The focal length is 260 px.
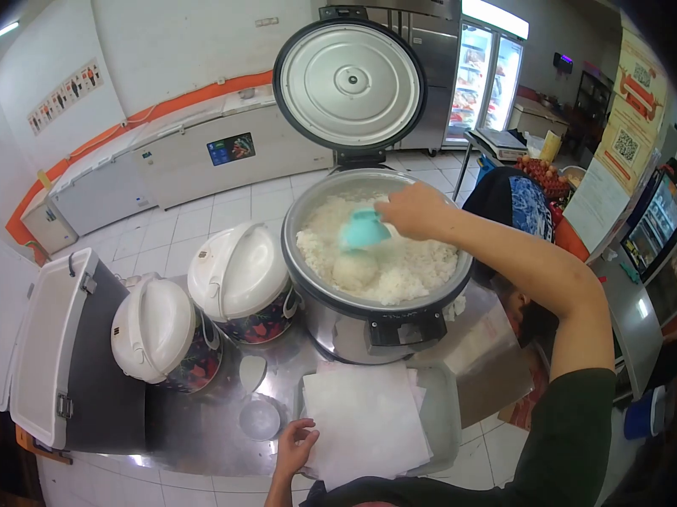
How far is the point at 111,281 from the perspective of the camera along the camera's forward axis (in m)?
0.447

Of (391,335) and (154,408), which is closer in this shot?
(391,335)

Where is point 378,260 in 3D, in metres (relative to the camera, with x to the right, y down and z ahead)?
(0.078, 0.013, 0.506)

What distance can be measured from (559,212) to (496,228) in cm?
99.3

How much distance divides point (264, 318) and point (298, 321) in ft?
0.510

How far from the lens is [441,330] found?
1.176ft

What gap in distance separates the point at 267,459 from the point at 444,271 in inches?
22.45

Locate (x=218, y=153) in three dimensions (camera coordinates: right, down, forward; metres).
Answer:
(-1.060, -0.920, 2.049)

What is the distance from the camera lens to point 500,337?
1373mm

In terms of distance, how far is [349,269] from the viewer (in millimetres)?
452

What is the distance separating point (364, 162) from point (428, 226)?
12.93 inches

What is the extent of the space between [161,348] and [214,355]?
16.2 centimetres

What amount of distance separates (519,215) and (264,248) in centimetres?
78.2

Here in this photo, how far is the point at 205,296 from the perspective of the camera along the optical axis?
1.567 ft

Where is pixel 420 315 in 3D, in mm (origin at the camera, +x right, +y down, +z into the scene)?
(124, 92, 371)

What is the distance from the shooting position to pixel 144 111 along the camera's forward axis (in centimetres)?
207.1

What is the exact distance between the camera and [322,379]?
56.8 cm

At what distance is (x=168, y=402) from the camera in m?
0.519

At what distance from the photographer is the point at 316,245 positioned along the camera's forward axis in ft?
1.508
